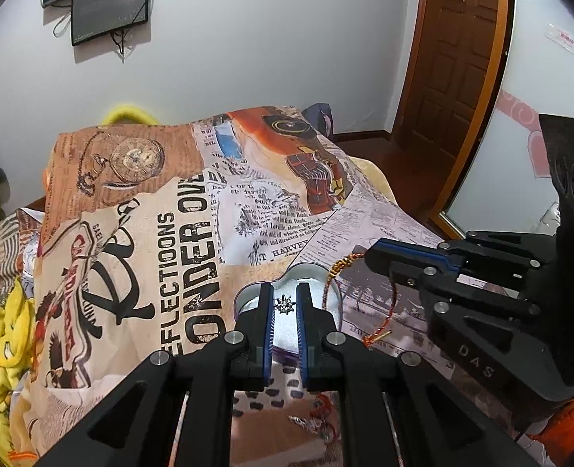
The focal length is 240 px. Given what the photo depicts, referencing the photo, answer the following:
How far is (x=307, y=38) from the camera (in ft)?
3.718

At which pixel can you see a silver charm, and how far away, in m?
(284,304), 0.222 m

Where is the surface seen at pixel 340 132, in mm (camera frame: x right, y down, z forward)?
(429, -809, 1810)

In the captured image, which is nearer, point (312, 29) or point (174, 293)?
point (174, 293)

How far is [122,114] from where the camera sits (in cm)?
93.3

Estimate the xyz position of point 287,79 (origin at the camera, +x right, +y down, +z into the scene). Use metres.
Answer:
(0.007, -0.951, 1.293)

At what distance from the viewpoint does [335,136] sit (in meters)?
1.807

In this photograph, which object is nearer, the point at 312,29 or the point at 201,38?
the point at 201,38

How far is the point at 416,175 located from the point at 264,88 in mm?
1258

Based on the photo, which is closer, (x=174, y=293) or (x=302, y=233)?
(x=174, y=293)

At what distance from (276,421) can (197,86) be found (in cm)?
139.9

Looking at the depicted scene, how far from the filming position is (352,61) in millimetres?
1376

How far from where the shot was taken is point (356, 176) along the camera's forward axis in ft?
1.531

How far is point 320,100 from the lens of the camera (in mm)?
1510

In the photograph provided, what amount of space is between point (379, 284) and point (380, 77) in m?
1.984

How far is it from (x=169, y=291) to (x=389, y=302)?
238 millimetres

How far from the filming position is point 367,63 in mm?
1437

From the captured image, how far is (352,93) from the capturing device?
1.588m
